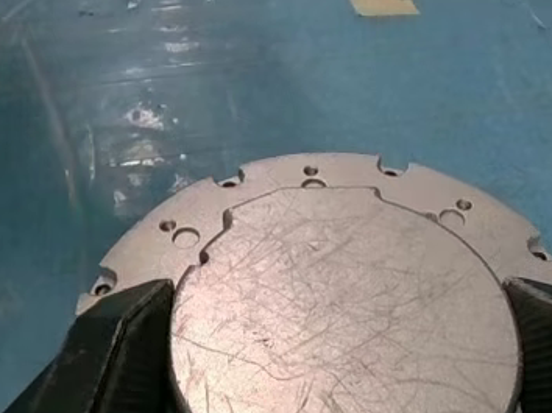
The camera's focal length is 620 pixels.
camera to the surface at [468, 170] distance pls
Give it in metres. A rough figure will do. 0.18 m
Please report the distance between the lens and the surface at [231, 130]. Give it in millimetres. 197 mm
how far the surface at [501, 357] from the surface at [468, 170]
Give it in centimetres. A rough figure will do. 10 cm
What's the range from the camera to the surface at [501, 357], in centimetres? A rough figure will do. 9 cm
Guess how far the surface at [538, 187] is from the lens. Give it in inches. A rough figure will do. 7 in
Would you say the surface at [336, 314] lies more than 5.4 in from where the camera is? No
